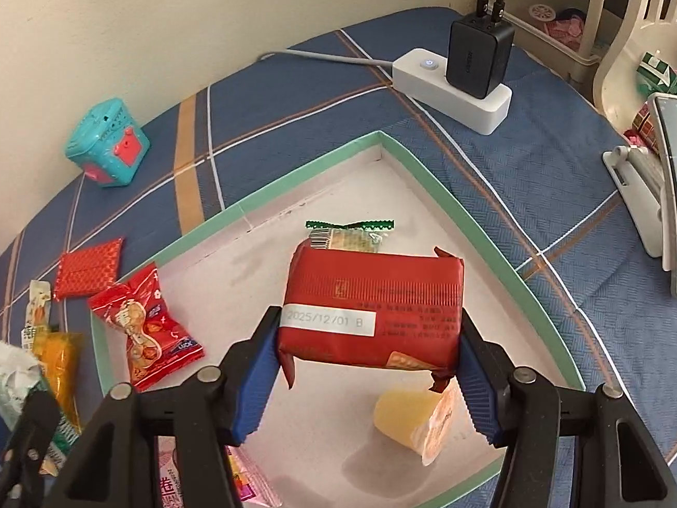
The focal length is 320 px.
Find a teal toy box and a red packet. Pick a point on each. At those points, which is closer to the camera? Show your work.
Teal toy box: pixel (107, 144), depth ≈ 25.7 cm
Red packet: pixel (355, 308), depth ≈ 10.2 cm
Depths: 10.2 < 25.7
Closer: red packet
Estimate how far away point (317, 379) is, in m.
0.181
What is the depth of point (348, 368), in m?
0.183
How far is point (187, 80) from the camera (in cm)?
35.0
